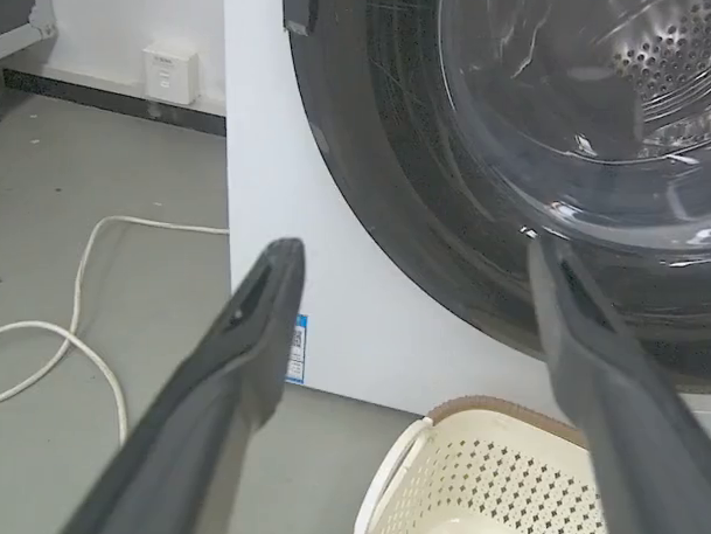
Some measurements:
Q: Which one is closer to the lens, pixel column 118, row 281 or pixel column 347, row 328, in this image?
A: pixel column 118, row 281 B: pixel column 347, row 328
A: B
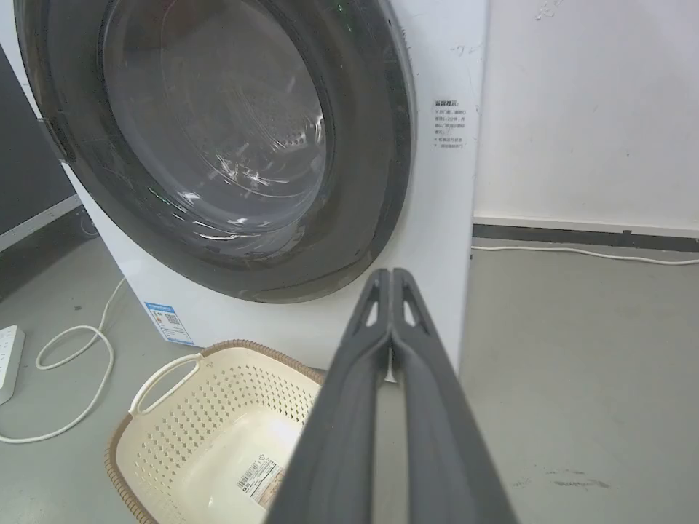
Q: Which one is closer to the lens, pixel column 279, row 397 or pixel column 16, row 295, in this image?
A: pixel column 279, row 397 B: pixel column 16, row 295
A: A
